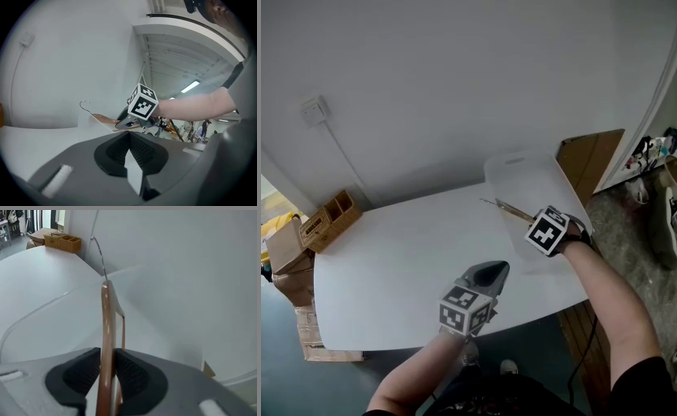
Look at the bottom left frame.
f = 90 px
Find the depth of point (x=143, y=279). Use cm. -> 51.0
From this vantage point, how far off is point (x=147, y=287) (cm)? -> 52.7
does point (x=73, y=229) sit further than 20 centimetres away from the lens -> Yes
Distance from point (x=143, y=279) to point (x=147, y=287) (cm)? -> 5.2
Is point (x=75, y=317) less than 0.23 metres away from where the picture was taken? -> No
